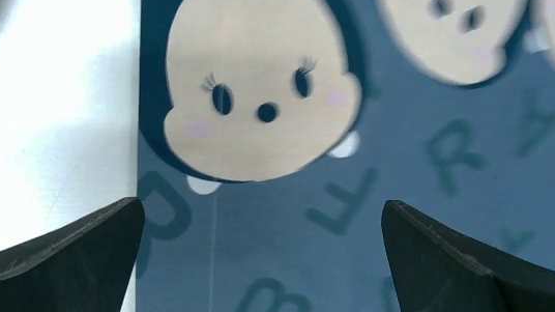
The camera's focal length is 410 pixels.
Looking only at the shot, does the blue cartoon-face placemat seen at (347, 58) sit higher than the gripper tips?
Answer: yes
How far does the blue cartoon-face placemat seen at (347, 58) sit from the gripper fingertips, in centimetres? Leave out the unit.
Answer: 16.4
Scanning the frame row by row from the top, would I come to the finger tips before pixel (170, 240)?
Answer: yes
